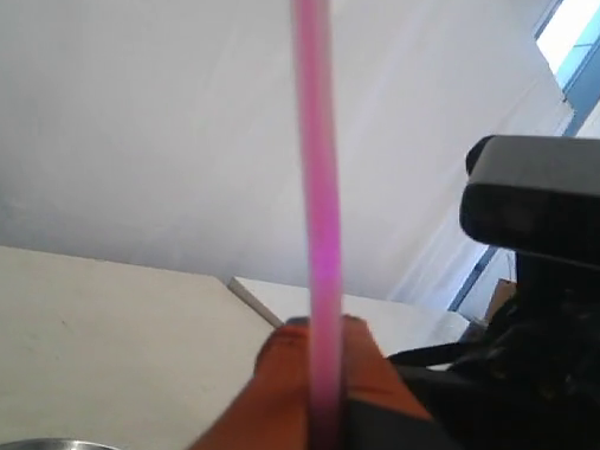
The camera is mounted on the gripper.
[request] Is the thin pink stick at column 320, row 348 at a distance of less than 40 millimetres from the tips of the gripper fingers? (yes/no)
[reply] Yes
